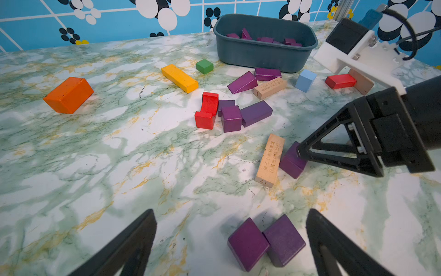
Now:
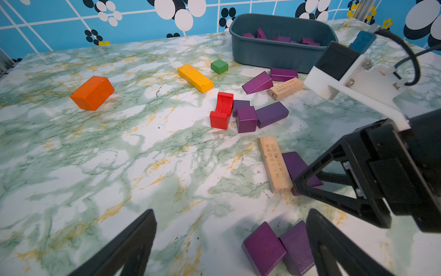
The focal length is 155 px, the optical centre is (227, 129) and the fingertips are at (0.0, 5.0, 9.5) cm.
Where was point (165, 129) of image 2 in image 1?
[148, 130]
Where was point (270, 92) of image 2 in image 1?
[255, 91]
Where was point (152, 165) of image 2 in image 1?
[135, 168]
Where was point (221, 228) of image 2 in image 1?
[207, 227]
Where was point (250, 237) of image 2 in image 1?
[235, 233]
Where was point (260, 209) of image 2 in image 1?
[245, 206]
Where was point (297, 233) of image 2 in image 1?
[280, 226]
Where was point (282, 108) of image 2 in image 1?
[266, 107]
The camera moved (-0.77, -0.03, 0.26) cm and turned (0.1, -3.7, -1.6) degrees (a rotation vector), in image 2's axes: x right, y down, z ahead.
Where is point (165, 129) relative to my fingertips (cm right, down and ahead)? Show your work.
In image 1: (148, 130)
Lens distortion: small
Without the rotation = (148, 130) rotated by (-0.1, 3.7, 1.6) degrees = (160, 128)
Parallax in x = 160 - 165 = -5 px, too small to triangulate
Depth by eye ≈ 26.2 cm
Right of the camera ≈ -10.7 cm
Down from the camera ≈ 0.0 cm
Offset = (right, down, depth) - fingertips = (-10.7, 0.0, 26.2) - (0.0, 5.0, 9.5) = (-10.7, -5.0, 16.7) cm
Would the fingertips close on that exact spot? no
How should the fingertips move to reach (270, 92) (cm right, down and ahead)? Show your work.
In image 1: (255, 91)
Lens distortion: small
Without the rotation = (255, 91) rotated by (-0.1, 3.7, 1.6) degrees = (267, 92)
Parallax in x = 267 - 270 = -3 px, too small to triangulate
Depth by eye ≈ 31.7 cm
Right of the camera ≈ 8.7 cm
Down from the camera ≈ -7.1 cm
Offset = (right, down, depth) - fingertips = (8.7, -7.1, 31.7) - (0.0, 5.0, 9.5) = (8.7, -12.1, 22.2) cm
Would the fingertips close on that exact spot? no
